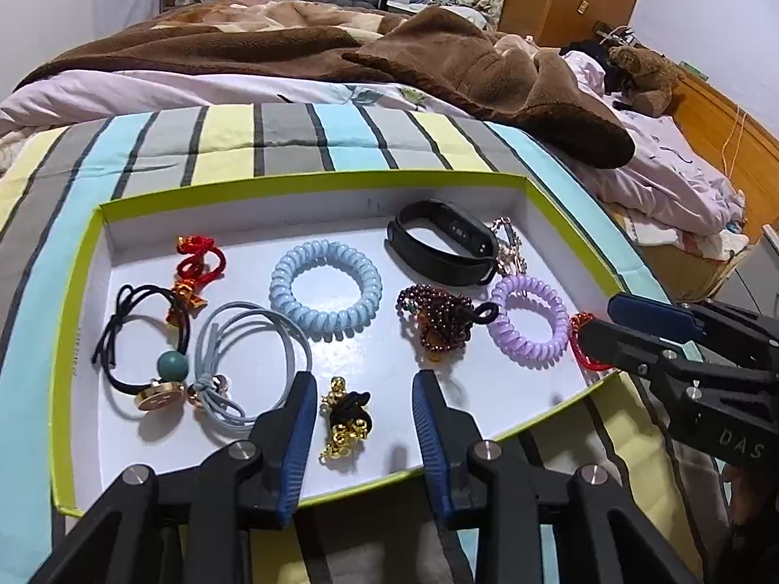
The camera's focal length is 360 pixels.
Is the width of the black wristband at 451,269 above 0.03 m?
yes
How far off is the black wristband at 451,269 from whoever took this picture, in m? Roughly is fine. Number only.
0.18
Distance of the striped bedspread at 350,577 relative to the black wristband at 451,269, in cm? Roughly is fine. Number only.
15
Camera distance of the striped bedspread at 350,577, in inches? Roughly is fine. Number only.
4
